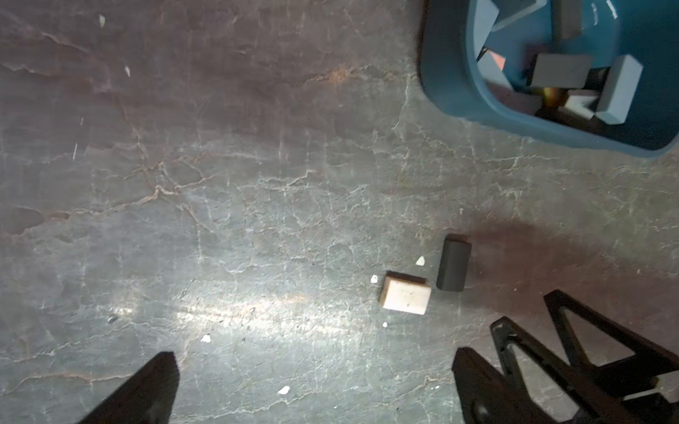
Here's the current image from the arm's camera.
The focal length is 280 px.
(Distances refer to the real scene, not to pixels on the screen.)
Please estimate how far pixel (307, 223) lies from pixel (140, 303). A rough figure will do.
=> approx 13 centimeters
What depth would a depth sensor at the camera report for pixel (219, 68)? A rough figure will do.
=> Roughly 19 centimeters from the viewpoint.
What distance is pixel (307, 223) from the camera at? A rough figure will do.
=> Depth: 23 centimeters.
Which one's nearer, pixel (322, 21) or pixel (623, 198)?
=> Looks like pixel (322, 21).
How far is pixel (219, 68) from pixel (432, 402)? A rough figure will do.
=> It comes to 35 centimeters.
